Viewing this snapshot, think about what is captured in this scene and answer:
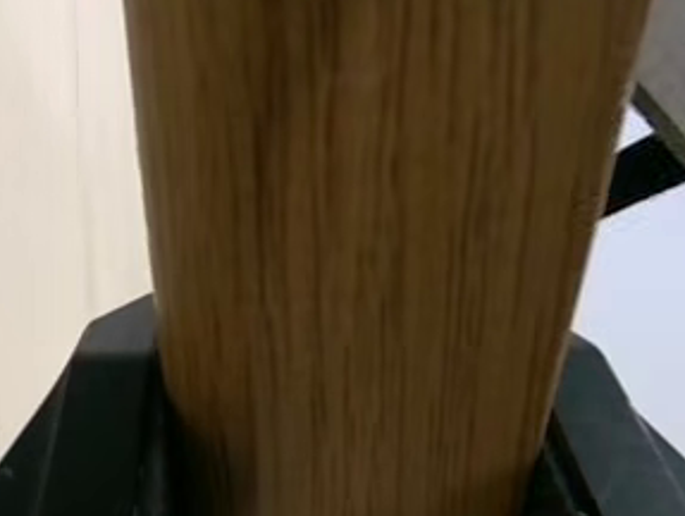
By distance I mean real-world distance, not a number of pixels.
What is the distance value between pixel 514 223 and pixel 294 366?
0.016 meters

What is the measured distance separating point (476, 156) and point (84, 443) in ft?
0.117

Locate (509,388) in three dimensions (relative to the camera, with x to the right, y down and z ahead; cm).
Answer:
(1.1, 0.9, 6.5)

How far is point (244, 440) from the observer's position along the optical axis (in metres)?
0.066

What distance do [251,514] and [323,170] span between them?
29 millimetres

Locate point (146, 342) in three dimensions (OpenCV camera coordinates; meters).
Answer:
(-0.017, 0.007, 0.079)

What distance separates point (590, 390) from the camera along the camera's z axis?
0.080m

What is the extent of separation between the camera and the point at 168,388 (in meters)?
0.072

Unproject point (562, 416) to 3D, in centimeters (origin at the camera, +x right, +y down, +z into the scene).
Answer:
(1.6, 1.2, 7.5)

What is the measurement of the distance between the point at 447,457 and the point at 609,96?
0.026 meters

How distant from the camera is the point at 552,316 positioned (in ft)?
0.212

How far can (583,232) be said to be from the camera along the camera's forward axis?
0.062m

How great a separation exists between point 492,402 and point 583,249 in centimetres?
1.2

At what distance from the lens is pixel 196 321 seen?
63 mm

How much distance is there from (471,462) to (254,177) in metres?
0.026

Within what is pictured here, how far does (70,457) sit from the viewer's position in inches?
2.67

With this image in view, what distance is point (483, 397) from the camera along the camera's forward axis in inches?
2.54

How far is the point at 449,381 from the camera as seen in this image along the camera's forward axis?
0.063 meters
